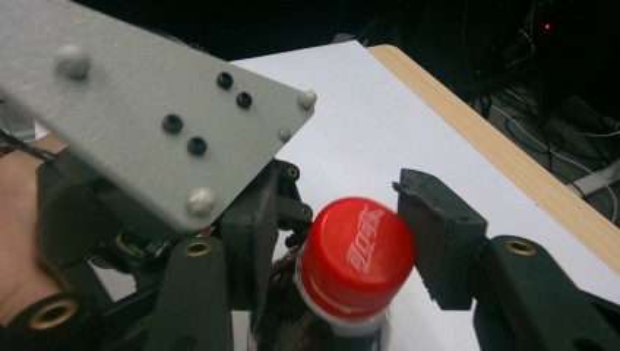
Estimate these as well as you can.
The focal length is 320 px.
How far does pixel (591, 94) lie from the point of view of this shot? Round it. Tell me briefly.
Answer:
In this image, the depth of pixel (591, 94) is roughly 171cm.
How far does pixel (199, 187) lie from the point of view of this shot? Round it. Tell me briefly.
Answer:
In this image, the depth of pixel (199, 187) is roughly 6cm.
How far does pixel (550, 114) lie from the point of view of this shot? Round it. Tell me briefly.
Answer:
In this image, the depth of pixel (550, 114) is roughly 144cm.
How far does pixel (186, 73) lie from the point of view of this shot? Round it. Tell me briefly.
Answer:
In this image, the depth of pixel (186, 73) is roughly 7cm.
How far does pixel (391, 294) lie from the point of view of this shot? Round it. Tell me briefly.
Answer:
In this image, the depth of pixel (391, 294) is roughly 9cm.
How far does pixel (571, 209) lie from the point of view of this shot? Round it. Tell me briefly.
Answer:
In this image, the depth of pixel (571, 209) is roughly 41cm.
